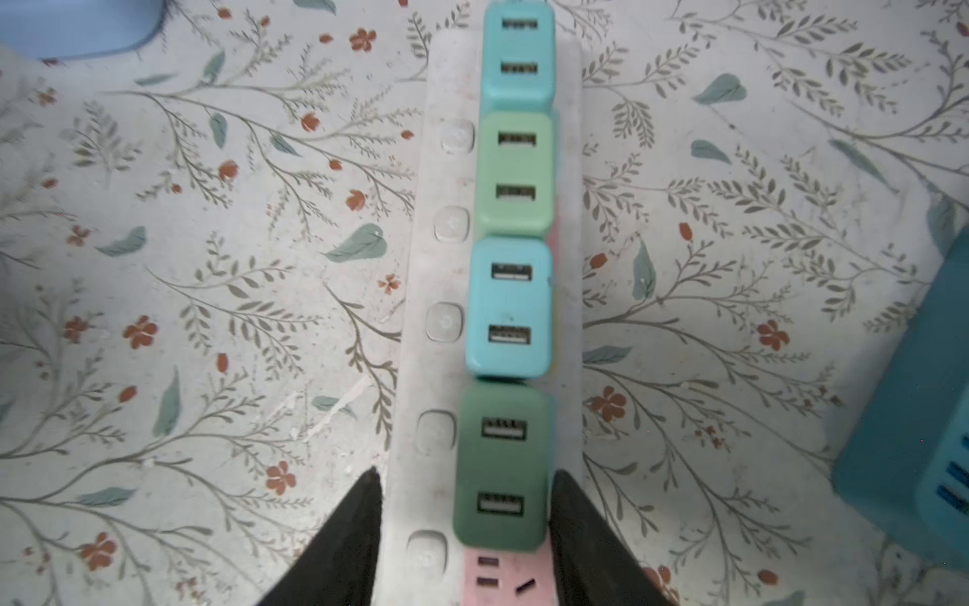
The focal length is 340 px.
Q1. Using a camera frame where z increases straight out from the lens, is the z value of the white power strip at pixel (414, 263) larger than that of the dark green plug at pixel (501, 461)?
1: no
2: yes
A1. 2

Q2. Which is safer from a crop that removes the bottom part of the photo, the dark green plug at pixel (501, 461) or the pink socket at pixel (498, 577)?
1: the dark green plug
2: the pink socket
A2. 1

